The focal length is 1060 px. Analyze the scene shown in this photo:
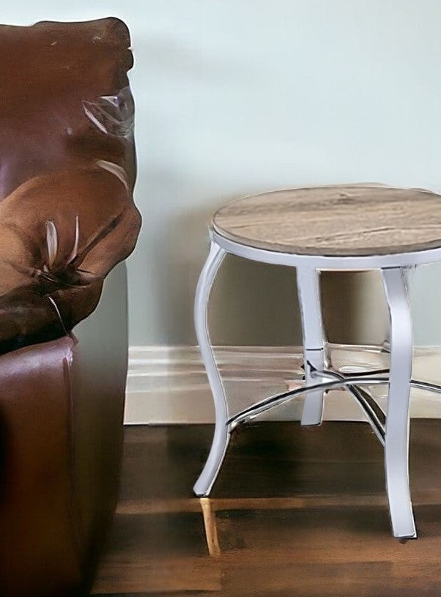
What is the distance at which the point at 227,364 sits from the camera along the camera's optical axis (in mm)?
2259

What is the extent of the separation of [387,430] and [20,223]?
691 millimetres

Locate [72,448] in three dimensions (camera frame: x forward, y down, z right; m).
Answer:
(1.41, 0.20, -0.20)

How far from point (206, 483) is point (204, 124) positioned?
72 cm

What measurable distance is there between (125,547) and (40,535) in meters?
0.34

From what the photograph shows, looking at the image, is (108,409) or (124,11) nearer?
(108,409)

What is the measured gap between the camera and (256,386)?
2.25m

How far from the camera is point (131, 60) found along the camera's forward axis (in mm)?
1910

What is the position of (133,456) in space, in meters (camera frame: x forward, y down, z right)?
(2.11, 0.31, -0.17)

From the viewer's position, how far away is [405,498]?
1786 mm

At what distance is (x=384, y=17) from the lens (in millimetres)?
2092

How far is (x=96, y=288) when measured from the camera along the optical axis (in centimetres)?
145

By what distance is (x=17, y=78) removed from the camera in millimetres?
1842

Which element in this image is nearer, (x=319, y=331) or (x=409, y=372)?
(x=409, y=372)

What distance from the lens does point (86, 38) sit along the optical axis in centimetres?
188

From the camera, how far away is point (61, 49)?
1.87m

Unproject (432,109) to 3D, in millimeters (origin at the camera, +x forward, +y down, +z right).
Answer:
(2131, -377, 424)

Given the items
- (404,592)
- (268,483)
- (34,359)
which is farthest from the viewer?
(268,483)

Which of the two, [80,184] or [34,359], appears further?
[80,184]

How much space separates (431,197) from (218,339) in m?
0.56

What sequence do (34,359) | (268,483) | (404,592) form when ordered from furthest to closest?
(268,483) → (404,592) → (34,359)

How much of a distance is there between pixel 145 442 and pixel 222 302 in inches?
13.1

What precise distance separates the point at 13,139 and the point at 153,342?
2.00ft
